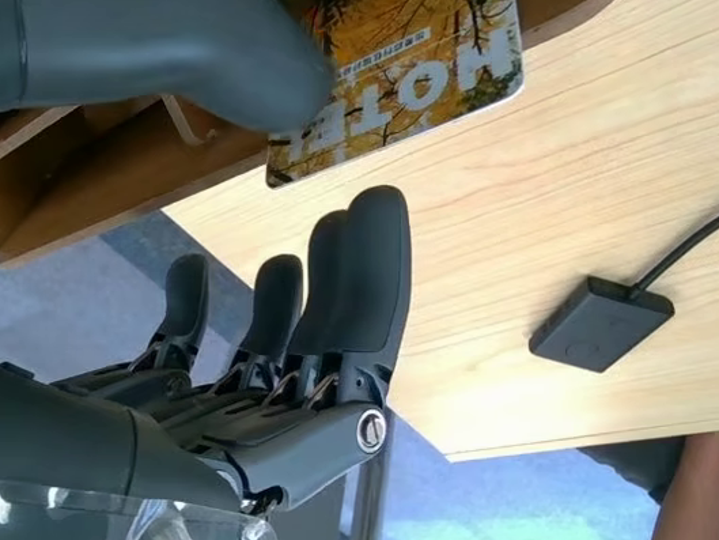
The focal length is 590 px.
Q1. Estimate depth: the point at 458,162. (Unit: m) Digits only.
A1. 0.320

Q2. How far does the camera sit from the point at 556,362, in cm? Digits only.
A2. 44.3

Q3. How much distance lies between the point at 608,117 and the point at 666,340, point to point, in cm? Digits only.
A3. 19.1

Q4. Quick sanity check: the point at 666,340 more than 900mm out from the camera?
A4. nope

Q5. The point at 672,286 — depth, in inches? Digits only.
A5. 14.8

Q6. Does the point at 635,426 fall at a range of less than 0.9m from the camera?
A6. yep

